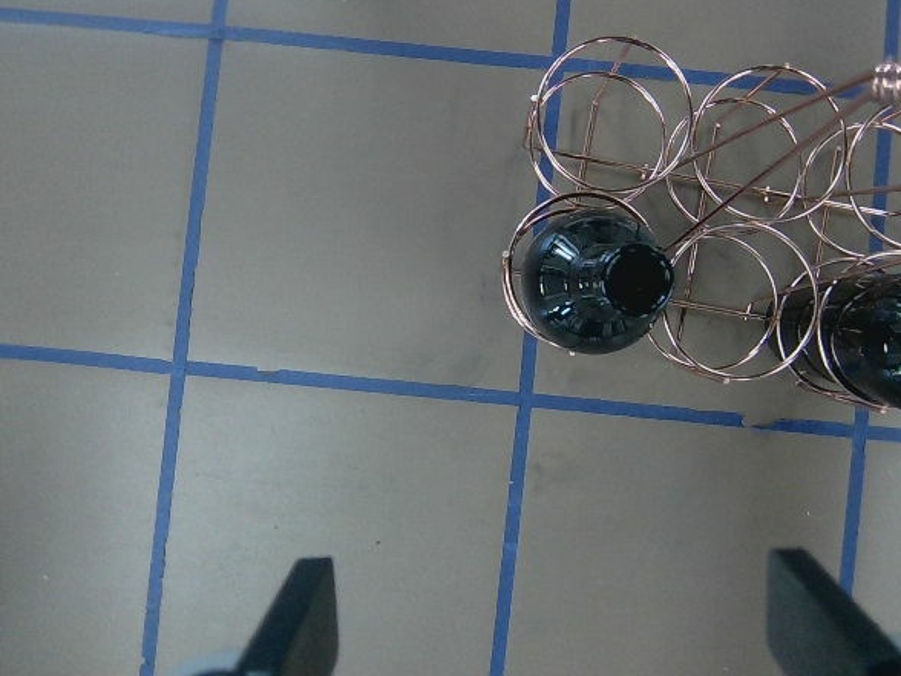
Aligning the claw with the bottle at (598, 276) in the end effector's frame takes 1.0 inches to the right and 2.4 inches up.
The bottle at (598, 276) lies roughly 4.5 inches from the fingertips.
